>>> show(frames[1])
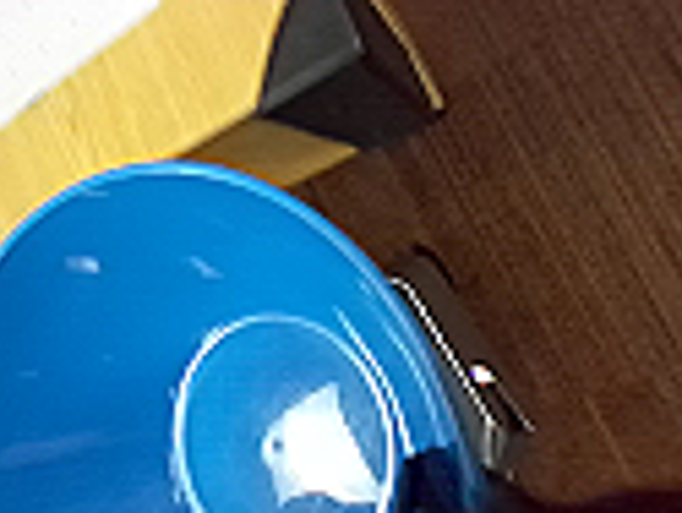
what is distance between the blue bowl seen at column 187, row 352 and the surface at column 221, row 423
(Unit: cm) Around 3.0 cm
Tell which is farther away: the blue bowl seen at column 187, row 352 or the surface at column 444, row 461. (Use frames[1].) The blue bowl seen at column 187, row 352
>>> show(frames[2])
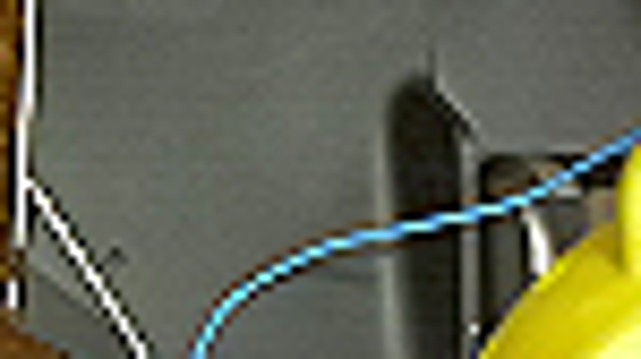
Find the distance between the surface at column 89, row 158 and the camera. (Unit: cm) Around 39.2 cm
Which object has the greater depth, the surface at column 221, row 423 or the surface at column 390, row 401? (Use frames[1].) The surface at column 221, row 423
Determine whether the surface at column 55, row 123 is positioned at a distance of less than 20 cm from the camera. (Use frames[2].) Nope
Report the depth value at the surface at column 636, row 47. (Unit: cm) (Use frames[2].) Around 54.2 cm
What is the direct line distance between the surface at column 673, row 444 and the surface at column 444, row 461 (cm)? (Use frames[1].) Around 93.2 cm
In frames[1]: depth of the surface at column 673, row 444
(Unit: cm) Around 81.2 cm
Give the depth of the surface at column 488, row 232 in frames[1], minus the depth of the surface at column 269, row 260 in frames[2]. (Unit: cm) 48.9 cm
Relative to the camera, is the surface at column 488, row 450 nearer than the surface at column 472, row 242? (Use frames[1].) Yep
